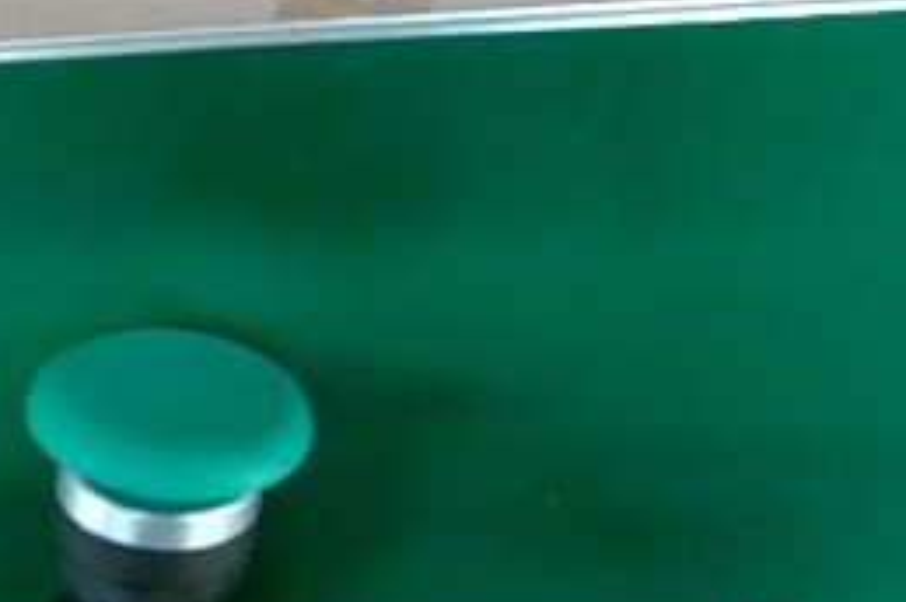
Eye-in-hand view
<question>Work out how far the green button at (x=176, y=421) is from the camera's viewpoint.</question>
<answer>Maybe 18.5 centimeters.</answer>
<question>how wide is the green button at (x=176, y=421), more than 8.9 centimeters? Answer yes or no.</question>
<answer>No.</answer>
